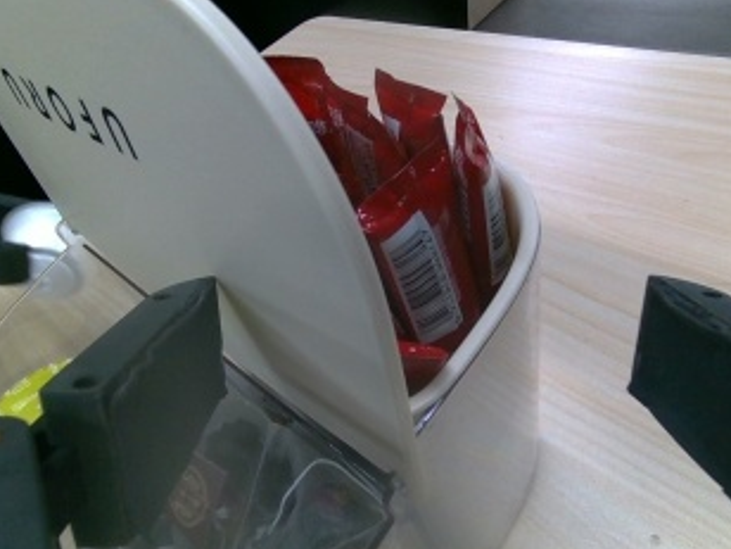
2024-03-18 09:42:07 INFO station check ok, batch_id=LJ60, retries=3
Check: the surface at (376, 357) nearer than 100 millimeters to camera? Yep.
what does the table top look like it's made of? light wood or wood laminate
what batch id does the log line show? the batch id is LJ60.
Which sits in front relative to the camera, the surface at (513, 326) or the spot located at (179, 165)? spot located at (179, 165)
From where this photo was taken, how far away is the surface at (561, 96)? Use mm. 365
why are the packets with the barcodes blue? they're actually red, not blue.
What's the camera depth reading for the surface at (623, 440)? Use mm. 206
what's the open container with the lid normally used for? it's normally used for storing small things and keeping them covered.
